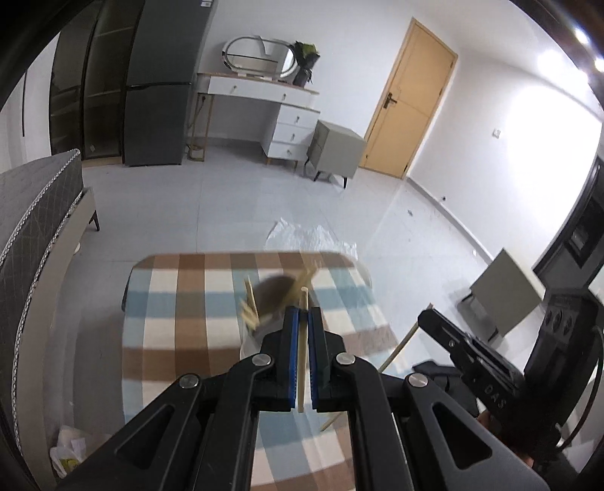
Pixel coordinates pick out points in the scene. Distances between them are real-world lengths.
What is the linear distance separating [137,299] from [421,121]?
3324mm

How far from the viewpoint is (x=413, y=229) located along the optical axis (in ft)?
6.101

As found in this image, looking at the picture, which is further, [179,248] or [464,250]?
[464,250]

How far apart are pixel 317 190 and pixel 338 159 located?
31.4 centimetres

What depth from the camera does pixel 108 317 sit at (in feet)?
2.017

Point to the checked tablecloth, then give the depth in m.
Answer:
(181, 314), 0.403 m

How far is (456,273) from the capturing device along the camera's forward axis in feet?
5.129

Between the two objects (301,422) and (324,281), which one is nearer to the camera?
(301,422)

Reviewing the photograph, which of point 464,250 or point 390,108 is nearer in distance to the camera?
point 464,250

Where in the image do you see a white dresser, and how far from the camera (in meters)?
[291, 133], 1.702 meters

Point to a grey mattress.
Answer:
(34, 227)

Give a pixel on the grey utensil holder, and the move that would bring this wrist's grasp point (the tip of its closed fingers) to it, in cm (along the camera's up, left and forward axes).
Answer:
(270, 298), offset (-2.3, 4.3, 19.0)

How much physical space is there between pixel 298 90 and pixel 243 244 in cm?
126.9

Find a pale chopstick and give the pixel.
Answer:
(303, 355)

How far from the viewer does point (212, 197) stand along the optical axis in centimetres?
133.1

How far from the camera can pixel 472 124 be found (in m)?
1.896

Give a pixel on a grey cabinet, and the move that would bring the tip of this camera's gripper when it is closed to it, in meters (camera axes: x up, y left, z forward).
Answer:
(336, 151), offset (0.883, -0.282, 1.586)

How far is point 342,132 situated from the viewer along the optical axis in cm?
165.0

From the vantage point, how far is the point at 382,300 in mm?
1110

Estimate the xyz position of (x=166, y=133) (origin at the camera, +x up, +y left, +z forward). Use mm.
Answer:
(892, 965, 1290)

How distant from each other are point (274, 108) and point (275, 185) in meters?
0.704

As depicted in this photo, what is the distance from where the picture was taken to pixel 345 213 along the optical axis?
5.425ft

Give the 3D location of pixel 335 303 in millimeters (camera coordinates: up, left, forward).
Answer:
(-108, -81, 542)
